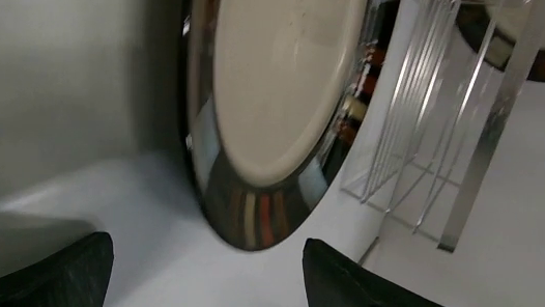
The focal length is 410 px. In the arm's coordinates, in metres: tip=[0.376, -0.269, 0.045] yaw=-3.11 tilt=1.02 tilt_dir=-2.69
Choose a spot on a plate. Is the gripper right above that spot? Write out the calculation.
Plate: pixel (288, 26)
Spot straight below the gripper: (142, 217)
Gap right in the picture ≈ 0.095 m
Gap up in the picture ≈ 0.063 m
Picture right, in the arm's axes = (cos(yaw), sin(yaw)) = (cos(-3.11), sin(-3.11)) = (-1.000, -0.032)
Picture up, in the arm's axes = (-sin(yaw), cos(yaw)) = (0.032, -1.000)
Move = gap right · picture right + gap up · picture up = 0.095 · (-1.000, -0.032) + 0.063 · (0.032, -1.000) = (-0.093, -0.066) m
Goal = tip + move = (0.376, -0.269) + (-0.093, -0.066) = (0.283, -0.335) m
Length of the move = √((-0.093)² + (-0.066)²) = 0.114 m
Lined up (within 0.02 m)? 0.114 ≥ 0.02, so no
